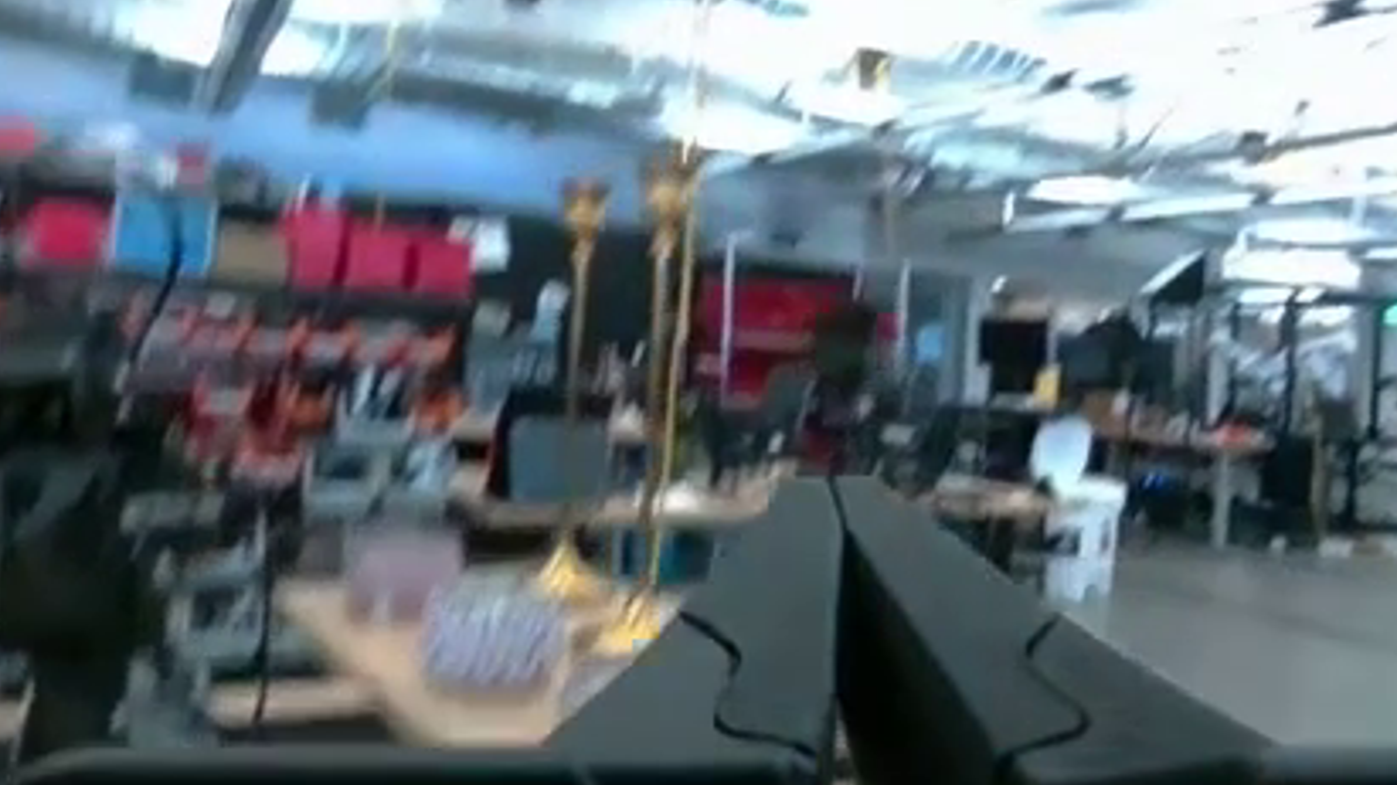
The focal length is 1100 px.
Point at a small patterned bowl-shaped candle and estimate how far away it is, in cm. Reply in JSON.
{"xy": [497, 630], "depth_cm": 44.5}
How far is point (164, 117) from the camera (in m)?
4.37
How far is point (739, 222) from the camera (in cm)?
496.5
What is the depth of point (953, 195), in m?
5.15
